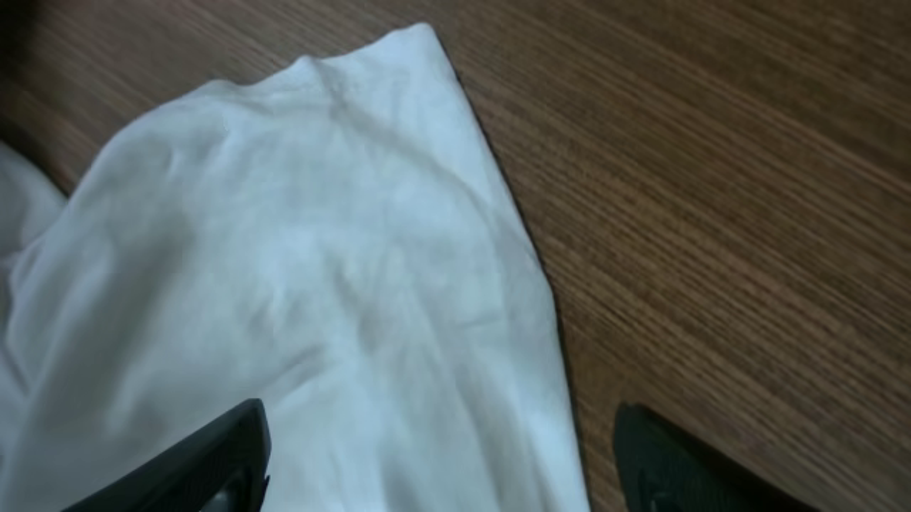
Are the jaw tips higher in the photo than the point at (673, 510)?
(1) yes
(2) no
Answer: 1
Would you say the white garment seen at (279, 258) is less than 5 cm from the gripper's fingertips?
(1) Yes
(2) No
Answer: 2
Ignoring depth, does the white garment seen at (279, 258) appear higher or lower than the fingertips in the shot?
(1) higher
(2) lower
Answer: 1
